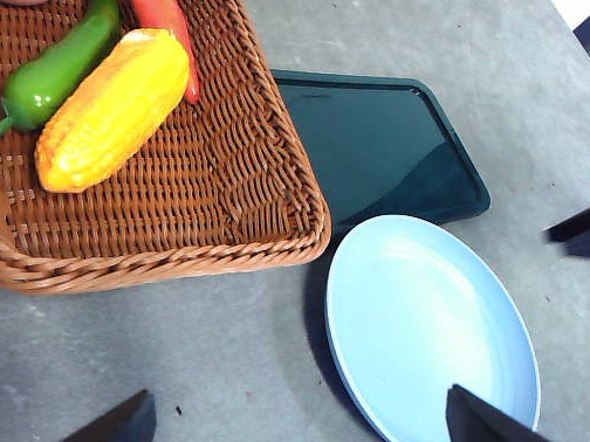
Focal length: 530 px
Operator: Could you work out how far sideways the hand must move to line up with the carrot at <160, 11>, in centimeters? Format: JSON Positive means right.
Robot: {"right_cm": -9.7}
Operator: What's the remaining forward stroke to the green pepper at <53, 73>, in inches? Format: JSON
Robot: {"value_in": 8.5}
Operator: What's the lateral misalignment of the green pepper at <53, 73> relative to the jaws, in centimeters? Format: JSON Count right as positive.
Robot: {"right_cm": -14.1}
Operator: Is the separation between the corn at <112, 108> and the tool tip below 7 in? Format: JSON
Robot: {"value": false}
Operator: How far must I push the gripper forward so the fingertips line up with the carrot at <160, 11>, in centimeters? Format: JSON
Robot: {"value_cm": 29.7}
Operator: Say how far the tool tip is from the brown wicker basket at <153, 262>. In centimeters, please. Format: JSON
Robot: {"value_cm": 15.1}
